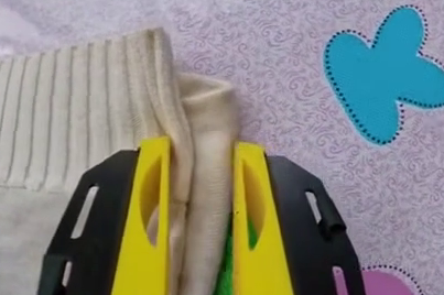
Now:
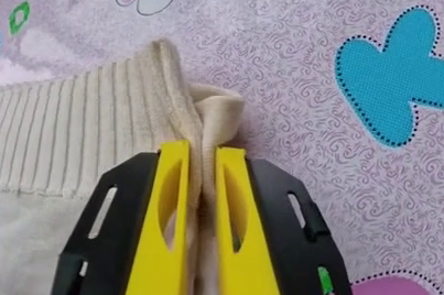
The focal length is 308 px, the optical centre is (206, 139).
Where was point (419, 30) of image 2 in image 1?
[407, 29]
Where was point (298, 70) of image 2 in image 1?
[285, 61]
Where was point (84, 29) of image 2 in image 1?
[50, 2]
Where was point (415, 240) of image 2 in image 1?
[396, 236]
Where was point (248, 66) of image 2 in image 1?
[233, 53]
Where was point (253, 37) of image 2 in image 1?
[239, 23]
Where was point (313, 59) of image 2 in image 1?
[301, 50]
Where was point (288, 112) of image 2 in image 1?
[274, 104]
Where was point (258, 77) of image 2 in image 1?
[244, 65]
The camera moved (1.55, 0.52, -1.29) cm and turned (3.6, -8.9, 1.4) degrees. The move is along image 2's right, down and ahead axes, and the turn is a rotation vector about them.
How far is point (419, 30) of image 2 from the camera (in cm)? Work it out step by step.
Same point in image 1: (407, 29)
Lens distortion: too large to triangulate
Depth: about 15.3 cm
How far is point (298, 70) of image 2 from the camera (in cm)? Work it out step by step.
Same point in image 1: (285, 61)
Lens distortion: small
Without the rotation = (285, 61) rotated by (-3.6, 8.9, -1.4) degrees = (335, 75)
Parallax in x = 335 - 298 = 37 px
Pixels from centre = 335 - 206 = 129 px
Depth = (focal length * move right - pixels from centre * move ahead) / parallax = (308 * 1.55 - 129 * (-1.29)) / 37 = (477.4 - (-166.41)) / 37 = 643.81 / 37 = 17.4 cm
